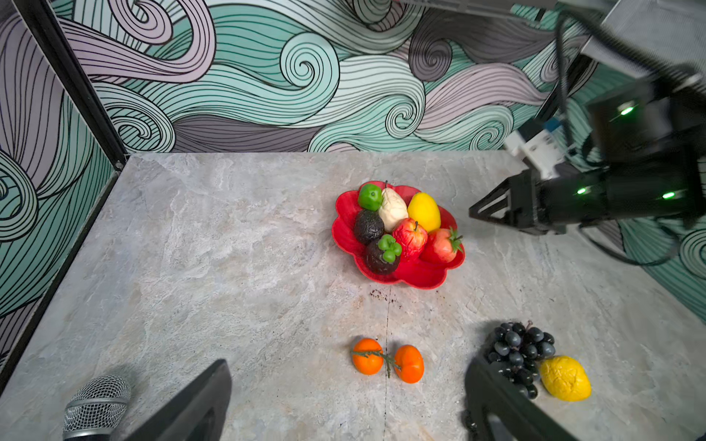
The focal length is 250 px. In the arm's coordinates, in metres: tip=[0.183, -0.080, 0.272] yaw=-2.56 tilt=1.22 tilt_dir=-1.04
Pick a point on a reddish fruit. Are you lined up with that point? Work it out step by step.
Reddish fruit: at (442, 248)
Going straight down, the gripper lands at: (313, 440)
Error right in the image: about 0.201 m
Error up in the image: about 0.239 m
Image right, in the arm's axes = (cos(yaw), sin(yaw)) = (cos(-2.56), sin(-2.56)) = (-0.836, -0.549)
Image up, in the arm's axes = (-sin(yaw), cos(yaw)) = (0.549, -0.836)
Move = error right * image right + error up * image up = 0.201 * (-0.836, -0.549) + 0.239 * (0.549, -0.836) = (-0.037, -0.310) m
Goal = tip + move = (0.183, -0.080) + (-0.037, -0.310) = (0.146, -0.390) m
Length of the move = sqrt((-0.037)^2 + (-0.310)^2) = 0.312 m
Lined up (within 0.02 m)? 0.312 >= 0.02, so no
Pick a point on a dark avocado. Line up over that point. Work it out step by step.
Dark avocado: at (368, 228)
Going straight down, the gripper lands at: (313, 440)
Error right in the image: about 0.076 m
Error up in the image: about 0.281 m
Image right, in the arm's axes = (cos(yaw), sin(yaw)) = (cos(-2.56), sin(-2.56)) = (-0.836, -0.549)
Image up, in the arm's axes = (-sin(yaw), cos(yaw)) = (0.549, -0.836)
Move = error right * image right + error up * image up = 0.076 * (-0.836, -0.549) + 0.281 * (0.549, -0.836) = (0.091, -0.277) m
Goal = tip + move = (0.183, -0.080) + (0.091, -0.277) = (0.274, -0.357) m
Length of the move = sqrt(0.091^2 + (-0.277)^2) = 0.292 m
Lined up before moving (within 0.02 m)? 0.292 >= 0.02, so no
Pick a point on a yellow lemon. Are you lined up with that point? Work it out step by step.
Yellow lemon: at (564, 379)
Going straight down, the gripper lands at: (313, 440)
Error right in the image: about 0.333 m
Error up in the image: about 0.056 m
Image right, in the arm's axes = (cos(yaw), sin(yaw)) = (cos(-2.56), sin(-2.56)) = (-0.836, -0.549)
Image up, in the arm's axes = (-sin(yaw), cos(yaw)) = (0.549, -0.836)
Move = error right * image right + error up * image up = 0.333 * (-0.836, -0.549) + 0.056 * (0.549, -0.836) = (-0.248, -0.230) m
Goal = tip + move = (0.183, -0.080) + (-0.248, -0.230) = (-0.065, -0.310) m
Length of the move = sqrt((-0.248)^2 + (-0.230)^2) = 0.338 m
Lined up (within 0.02 m)? 0.338 >= 0.02, so no
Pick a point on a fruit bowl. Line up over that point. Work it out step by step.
Fruit bowl: at (423, 274)
Going straight down, the gripper lands at: (313, 440)
Error right in the image: about 0.175 m
Error up in the image: about 0.214 m
Image right, in the arm's axes = (cos(yaw), sin(yaw)) = (cos(-2.56), sin(-2.56)) = (-0.836, -0.549)
Image up, in the arm's axes = (-sin(yaw), cos(yaw)) = (0.549, -0.836)
Move = error right * image right + error up * image up = 0.175 * (-0.836, -0.549) + 0.214 * (0.549, -0.836) = (-0.029, -0.275) m
Goal = tip + move = (0.183, -0.080) + (-0.029, -0.275) = (0.154, -0.355) m
Length of the move = sqrt((-0.029)^2 + (-0.275)^2) = 0.277 m
Lined up before moving (within 0.02 m)? 0.277 >= 0.02, so no
